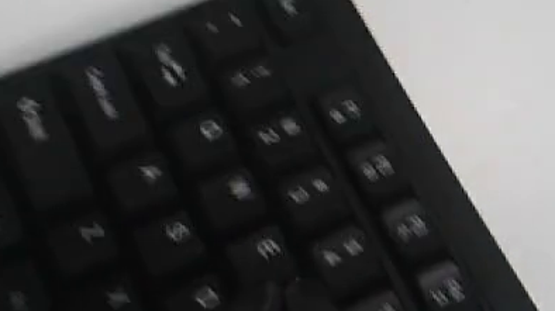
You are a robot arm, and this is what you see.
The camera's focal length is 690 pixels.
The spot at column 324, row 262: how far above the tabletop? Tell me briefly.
Its height is 2.1 cm.
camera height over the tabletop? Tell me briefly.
It's 18.8 cm up.
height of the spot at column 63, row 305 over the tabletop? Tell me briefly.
Its height is 1.6 cm.
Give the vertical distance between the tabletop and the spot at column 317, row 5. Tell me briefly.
Its height is 1.8 cm.
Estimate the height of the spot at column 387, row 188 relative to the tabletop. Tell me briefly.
Its height is 2.2 cm.
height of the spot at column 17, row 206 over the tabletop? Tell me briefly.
Its height is 1.6 cm.
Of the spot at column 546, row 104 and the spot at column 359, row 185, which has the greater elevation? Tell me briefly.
It's the spot at column 359, row 185.
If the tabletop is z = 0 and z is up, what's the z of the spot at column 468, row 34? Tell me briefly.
It's 0.0 cm up.
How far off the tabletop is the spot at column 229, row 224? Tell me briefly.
Its height is 2.0 cm.
